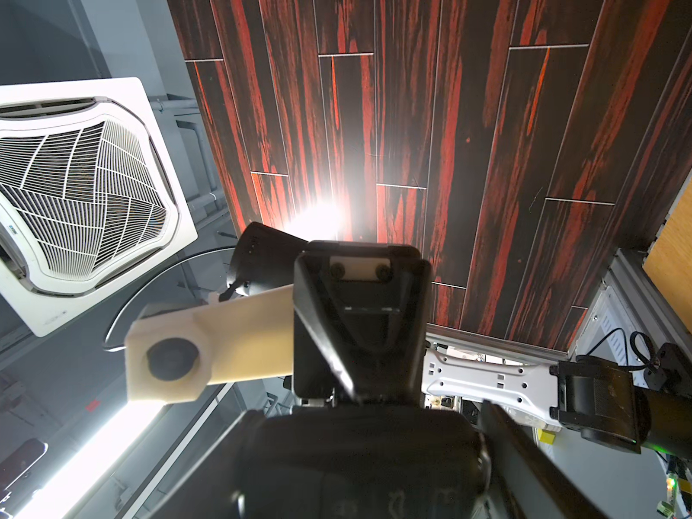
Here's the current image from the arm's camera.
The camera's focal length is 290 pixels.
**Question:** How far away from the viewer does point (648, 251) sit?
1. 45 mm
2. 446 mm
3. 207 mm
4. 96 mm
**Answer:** 2.

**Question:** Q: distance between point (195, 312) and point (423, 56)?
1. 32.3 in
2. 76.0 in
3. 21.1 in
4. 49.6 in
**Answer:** 3.

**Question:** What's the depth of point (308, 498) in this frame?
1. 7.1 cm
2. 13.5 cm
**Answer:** 1.

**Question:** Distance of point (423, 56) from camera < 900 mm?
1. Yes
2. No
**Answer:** 1.

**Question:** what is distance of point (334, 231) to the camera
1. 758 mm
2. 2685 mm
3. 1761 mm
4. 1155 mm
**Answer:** 1.

